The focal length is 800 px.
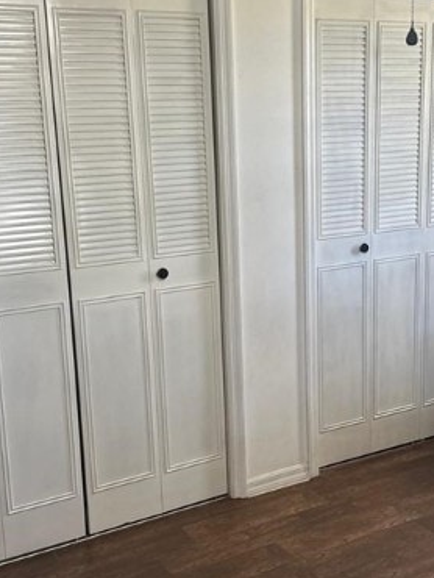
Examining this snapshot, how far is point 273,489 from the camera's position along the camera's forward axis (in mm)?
3577

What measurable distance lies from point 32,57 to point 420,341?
88.5 inches

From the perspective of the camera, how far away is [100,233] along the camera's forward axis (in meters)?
3.10

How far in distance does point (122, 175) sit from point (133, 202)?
112mm

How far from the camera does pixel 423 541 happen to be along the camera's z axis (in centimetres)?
308

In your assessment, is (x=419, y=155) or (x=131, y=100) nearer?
(x=131, y=100)

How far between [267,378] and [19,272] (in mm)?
1172

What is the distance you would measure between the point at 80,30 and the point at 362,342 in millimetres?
1875

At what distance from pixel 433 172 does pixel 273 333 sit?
3.72ft

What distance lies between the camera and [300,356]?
3.55 meters

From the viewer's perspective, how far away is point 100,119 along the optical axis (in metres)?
3.03

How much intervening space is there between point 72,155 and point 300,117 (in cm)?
97

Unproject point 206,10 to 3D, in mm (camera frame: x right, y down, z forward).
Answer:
(-37, -1095, 3155)

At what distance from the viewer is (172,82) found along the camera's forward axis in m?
3.13

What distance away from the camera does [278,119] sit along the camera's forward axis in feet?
10.8

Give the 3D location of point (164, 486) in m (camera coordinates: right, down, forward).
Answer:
(-0.22, 0.84, 3.40)

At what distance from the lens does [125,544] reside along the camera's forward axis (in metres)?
3.20

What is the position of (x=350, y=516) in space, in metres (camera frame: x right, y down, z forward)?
(0.56, 0.95, 3.31)

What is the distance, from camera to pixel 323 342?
3.65 meters

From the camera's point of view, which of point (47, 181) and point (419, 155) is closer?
point (47, 181)
